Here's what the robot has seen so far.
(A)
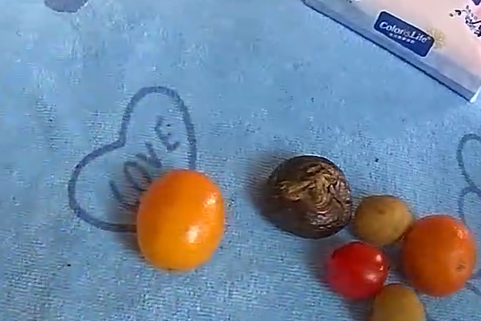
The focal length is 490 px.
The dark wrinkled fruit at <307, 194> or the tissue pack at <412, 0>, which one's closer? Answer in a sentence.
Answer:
The dark wrinkled fruit is closer to the camera.
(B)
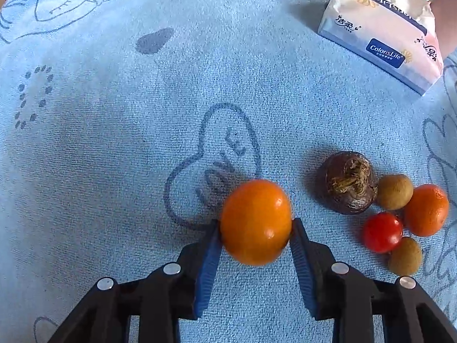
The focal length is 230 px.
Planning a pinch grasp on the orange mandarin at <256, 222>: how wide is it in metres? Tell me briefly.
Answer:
Maybe 0.037 m.
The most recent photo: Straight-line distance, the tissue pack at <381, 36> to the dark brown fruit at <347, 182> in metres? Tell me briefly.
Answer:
Around 0.139 m.
